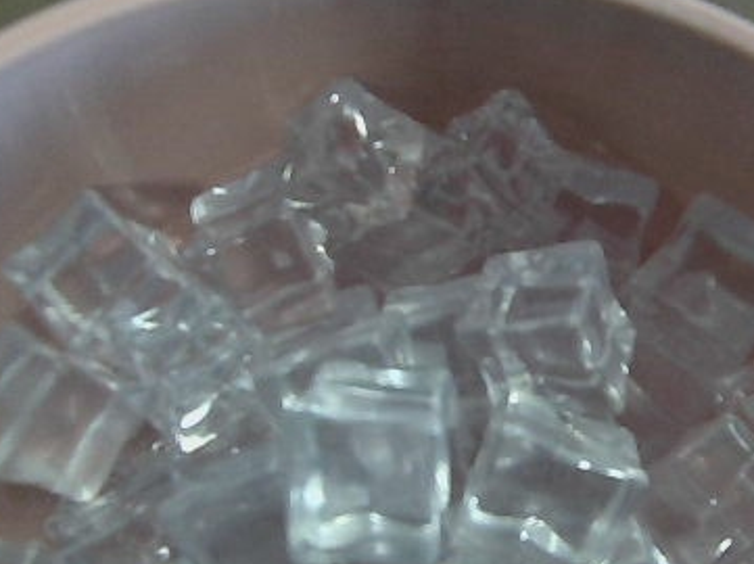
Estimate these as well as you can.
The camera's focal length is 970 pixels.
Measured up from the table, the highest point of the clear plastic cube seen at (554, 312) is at 5.4 cm.
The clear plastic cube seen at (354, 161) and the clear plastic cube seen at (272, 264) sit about 2.3 cm from each other.
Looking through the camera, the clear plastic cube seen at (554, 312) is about 16.3 cm away.
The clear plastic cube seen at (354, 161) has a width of 2.4 cm.
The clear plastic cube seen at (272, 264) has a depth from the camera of 16.7 cm.
